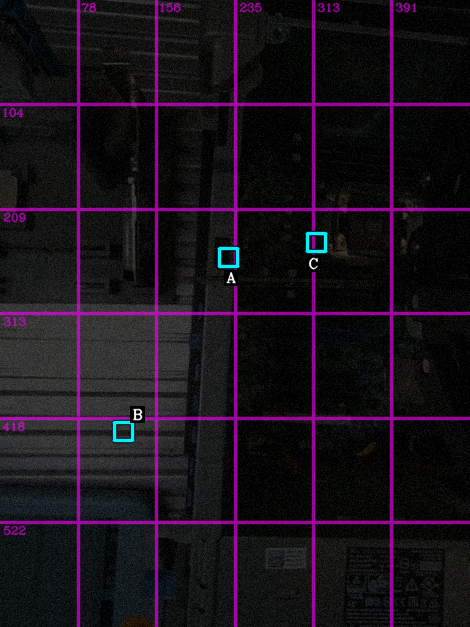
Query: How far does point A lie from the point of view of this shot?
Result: 9.3 in.
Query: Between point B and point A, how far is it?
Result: 9.7 in.
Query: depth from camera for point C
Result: 15.5 in.
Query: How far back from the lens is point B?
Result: 15.5 in.
